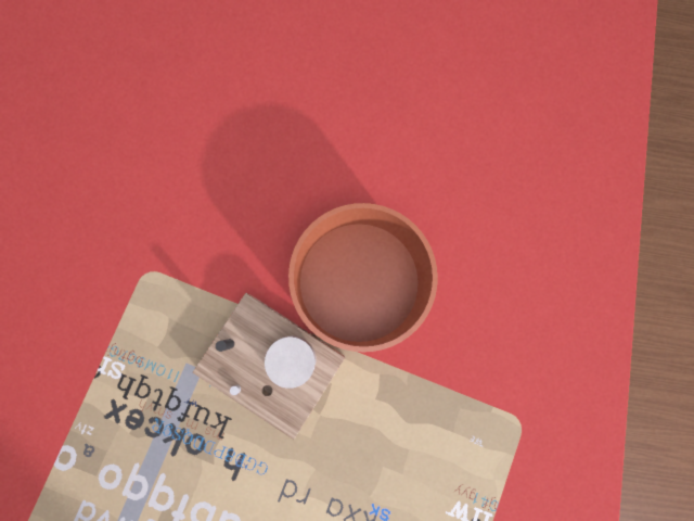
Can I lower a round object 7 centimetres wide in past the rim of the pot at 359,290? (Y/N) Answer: Y
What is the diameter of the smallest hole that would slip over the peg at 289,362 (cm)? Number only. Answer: 4
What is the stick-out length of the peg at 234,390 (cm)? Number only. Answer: 1
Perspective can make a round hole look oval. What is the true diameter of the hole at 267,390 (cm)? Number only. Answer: 1
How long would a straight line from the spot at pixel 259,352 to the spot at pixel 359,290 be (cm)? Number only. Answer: 11
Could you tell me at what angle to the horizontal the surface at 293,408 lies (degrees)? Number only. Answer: 0
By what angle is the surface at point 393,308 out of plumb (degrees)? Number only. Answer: 90
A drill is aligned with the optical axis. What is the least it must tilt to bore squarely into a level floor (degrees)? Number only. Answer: 8
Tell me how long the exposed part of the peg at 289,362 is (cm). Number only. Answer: 3
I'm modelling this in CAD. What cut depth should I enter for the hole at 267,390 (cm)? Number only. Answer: 2
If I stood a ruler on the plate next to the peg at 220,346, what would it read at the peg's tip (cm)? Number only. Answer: 3
